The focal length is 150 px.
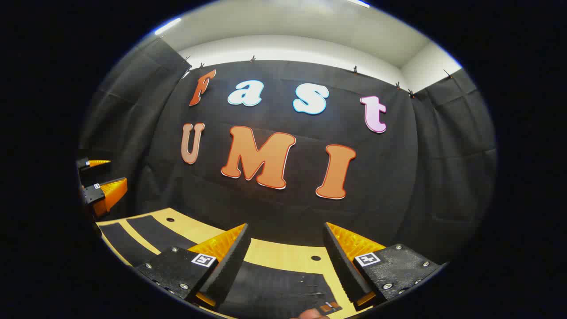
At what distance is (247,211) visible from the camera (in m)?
0.693

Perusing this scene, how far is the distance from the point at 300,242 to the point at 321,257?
166mm

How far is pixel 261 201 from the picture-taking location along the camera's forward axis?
2.257 ft

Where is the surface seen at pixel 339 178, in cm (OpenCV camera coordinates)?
(27.5, 8.5, 67.3)

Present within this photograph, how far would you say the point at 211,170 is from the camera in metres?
0.701

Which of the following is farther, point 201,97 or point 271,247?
point 201,97

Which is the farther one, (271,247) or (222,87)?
(222,87)

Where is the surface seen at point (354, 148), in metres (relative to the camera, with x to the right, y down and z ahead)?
(0.364, -0.093, 0.673)

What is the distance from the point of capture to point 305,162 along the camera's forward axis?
2.220 ft

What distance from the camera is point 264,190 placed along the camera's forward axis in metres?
0.686

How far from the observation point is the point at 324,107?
68.4 cm

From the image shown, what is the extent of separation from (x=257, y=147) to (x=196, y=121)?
1.487ft

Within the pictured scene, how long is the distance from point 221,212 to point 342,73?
123.0cm

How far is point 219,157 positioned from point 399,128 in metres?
1.118

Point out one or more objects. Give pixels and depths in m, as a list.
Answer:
- table (288, 255): 0.561 m

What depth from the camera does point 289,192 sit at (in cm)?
68.1

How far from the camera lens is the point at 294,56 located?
2.533 feet
